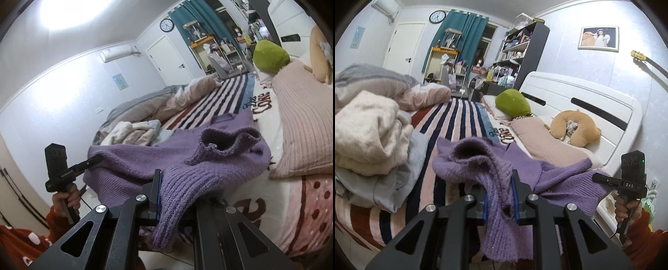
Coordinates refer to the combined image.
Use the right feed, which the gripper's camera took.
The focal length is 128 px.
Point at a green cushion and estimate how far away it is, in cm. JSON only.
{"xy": [513, 103], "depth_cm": 105.8}
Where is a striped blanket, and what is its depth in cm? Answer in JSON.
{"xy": [459, 116], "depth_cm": 89.8}
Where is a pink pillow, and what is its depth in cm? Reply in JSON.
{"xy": [545, 143], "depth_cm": 71.9}
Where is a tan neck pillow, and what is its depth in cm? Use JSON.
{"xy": [576, 126], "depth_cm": 78.1}
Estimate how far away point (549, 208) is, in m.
0.066
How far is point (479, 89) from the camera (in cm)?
193.8
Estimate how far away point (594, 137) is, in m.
0.653
